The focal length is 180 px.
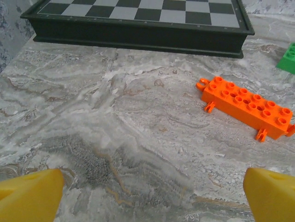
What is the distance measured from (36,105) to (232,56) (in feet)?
0.969

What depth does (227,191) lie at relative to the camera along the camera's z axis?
169 mm

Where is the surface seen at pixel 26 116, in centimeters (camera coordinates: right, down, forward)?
(-15.2, 0.7, 22.0)

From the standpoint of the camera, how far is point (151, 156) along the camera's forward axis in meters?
0.190

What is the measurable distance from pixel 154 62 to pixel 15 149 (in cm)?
21.1

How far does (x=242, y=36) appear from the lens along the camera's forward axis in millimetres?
263

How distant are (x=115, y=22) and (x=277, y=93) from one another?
253mm

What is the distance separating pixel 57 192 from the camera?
0.090m

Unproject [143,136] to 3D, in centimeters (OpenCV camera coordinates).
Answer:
(-0.7, 2.8, 20.4)

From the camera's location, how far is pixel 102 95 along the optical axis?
241 mm

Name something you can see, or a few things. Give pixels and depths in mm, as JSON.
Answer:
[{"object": "orange brick", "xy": [246, 107], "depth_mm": 206}]

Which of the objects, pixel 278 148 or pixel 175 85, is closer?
pixel 278 148

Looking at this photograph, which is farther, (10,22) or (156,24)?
(10,22)

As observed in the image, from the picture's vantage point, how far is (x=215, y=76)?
26.4cm

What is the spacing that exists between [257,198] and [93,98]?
0.207 metres

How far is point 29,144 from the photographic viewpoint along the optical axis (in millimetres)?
198

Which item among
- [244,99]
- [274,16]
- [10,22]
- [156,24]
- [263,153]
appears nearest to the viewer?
[263,153]

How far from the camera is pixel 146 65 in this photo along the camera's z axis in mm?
277
